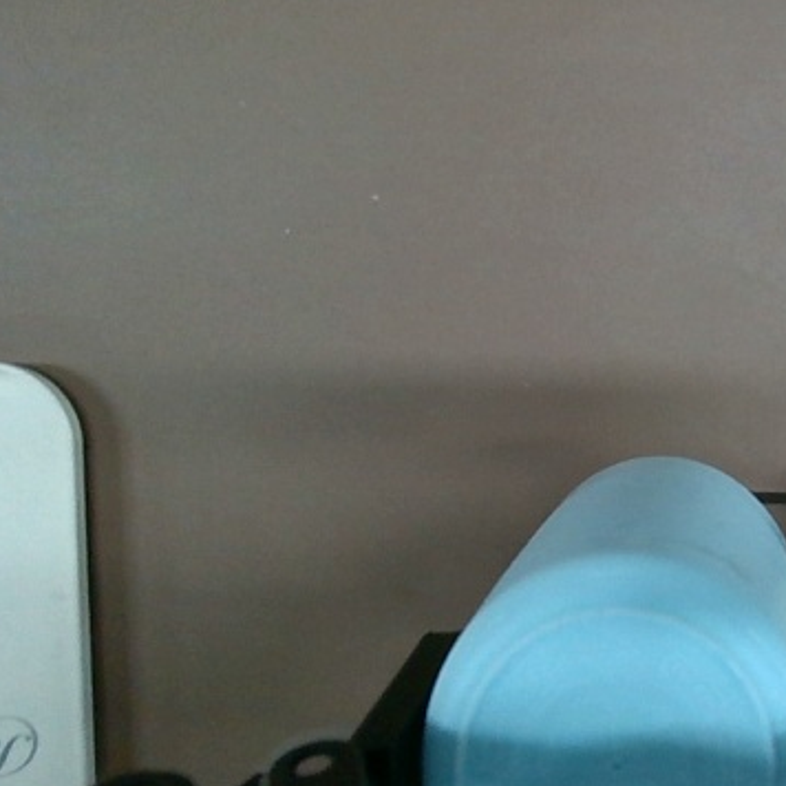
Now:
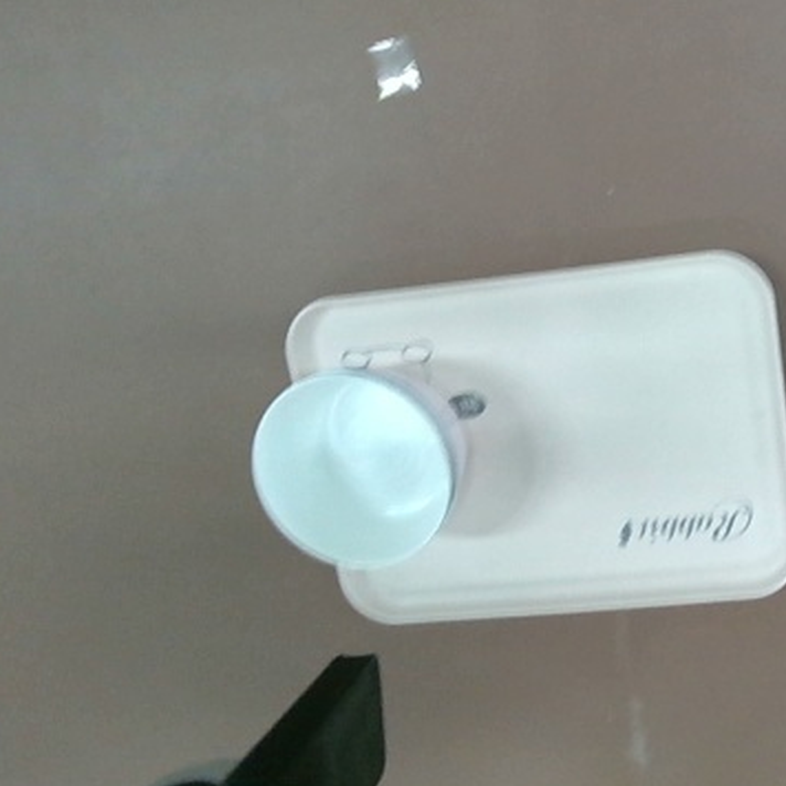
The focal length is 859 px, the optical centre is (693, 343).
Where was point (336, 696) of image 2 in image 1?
on the gripper
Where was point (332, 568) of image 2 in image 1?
out of view
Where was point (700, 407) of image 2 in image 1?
out of view
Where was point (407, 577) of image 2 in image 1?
out of view
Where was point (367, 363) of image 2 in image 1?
out of view
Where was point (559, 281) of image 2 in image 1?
out of view
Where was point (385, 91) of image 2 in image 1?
out of view
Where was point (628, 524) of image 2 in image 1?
out of view
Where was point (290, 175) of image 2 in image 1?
out of view
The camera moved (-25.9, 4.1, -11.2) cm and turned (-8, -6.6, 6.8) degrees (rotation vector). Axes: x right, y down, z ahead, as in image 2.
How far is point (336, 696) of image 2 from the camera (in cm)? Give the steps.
Match in image 1: it moves with the camera, so can't triangulate
Estimated depth ≈ 13.3 cm
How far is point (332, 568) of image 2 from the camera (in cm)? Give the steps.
Match in image 1: out of view, so can't triangulate
Estimated depth ≈ 57.6 cm
